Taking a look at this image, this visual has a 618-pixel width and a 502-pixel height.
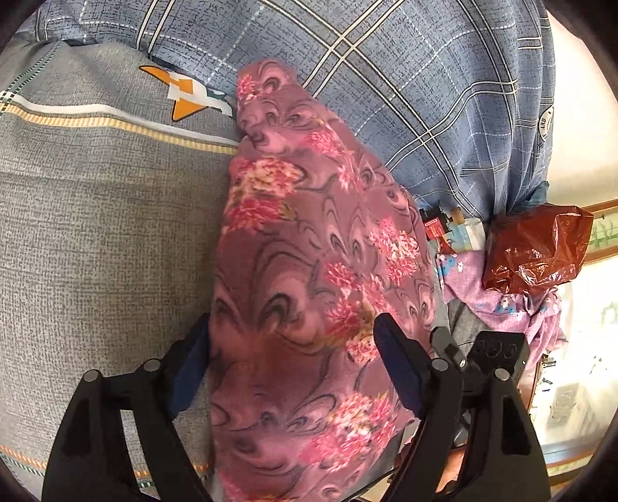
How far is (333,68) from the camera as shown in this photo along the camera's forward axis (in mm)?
166

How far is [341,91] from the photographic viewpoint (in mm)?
189

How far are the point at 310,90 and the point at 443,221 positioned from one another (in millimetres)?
370

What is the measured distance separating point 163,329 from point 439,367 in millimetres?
119

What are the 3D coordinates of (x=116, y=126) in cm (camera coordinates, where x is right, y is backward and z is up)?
(-9.9, -8.6, 6.9)

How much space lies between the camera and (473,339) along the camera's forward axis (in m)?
0.384

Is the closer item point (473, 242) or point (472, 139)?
point (472, 139)

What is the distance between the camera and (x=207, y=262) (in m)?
0.116

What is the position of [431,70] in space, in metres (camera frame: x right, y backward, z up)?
(0.142, -0.170, 0.196)

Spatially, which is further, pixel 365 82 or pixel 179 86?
pixel 365 82

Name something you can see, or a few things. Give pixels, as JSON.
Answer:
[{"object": "floral garment", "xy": [309, 270]}]

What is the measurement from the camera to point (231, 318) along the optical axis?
102 millimetres

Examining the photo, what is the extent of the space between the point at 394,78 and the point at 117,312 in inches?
11.32

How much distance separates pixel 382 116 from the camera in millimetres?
221

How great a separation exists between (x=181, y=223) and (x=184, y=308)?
42mm

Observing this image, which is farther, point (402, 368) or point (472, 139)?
point (472, 139)

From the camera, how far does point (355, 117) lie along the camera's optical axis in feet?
0.714

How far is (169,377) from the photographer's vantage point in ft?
0.211
